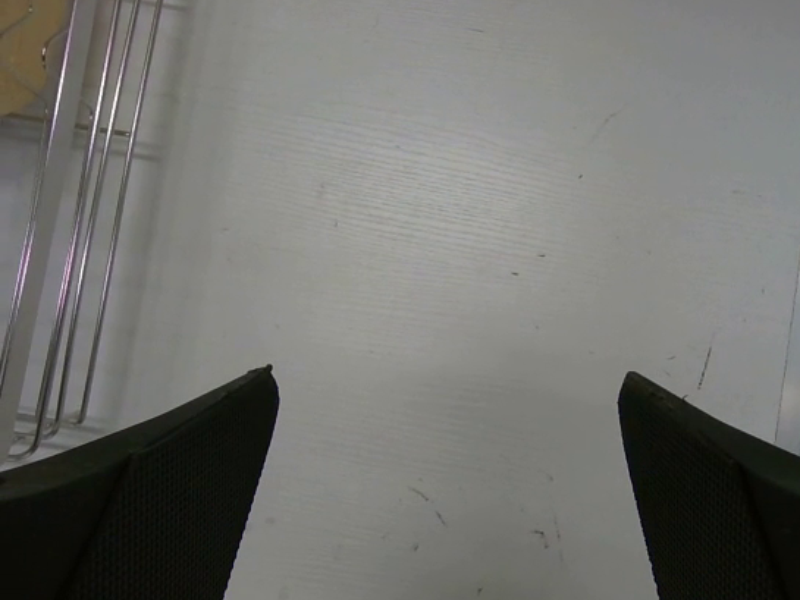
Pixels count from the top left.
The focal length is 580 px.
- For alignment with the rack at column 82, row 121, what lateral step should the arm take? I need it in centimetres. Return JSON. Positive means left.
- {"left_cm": 26.6}
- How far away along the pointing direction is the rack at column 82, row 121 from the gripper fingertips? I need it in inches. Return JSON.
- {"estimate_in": 10.9}
